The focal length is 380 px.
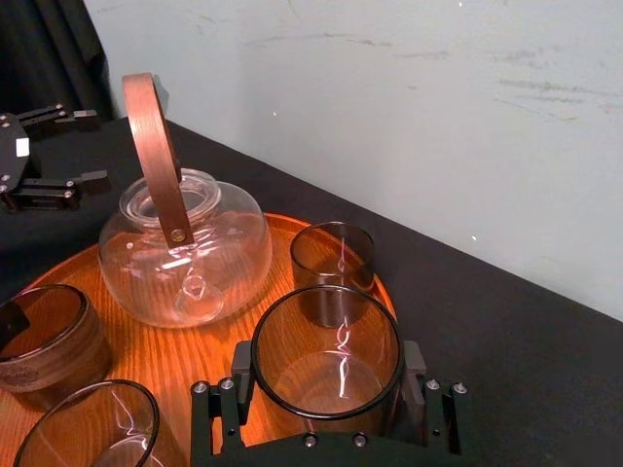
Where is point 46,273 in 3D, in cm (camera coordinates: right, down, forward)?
(-25.6, 3.3, 36.3)

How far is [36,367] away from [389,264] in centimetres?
28.7

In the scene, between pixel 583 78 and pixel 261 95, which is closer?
pixel 583 78

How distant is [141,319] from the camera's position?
0.30m

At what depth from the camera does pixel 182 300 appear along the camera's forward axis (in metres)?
0.28

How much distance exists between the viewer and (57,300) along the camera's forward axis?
28.5cm

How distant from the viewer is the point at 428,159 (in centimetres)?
37.4

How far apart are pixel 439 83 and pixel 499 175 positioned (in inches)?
3.78

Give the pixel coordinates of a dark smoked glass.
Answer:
(326,341)

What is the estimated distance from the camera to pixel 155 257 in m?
0.28

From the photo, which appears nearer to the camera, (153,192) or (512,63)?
(153,192)

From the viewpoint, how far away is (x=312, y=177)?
1.702 feet

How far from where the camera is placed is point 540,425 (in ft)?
0.78

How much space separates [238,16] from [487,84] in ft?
1.11

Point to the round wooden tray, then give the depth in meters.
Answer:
[200, 355], 0.294 meters

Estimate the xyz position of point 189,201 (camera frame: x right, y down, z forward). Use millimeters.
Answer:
(-98, -30, 303)

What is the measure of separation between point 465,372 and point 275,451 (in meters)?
0.20

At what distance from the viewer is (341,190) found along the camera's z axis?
48.8cm

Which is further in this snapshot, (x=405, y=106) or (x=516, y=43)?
(x=405, y=106)
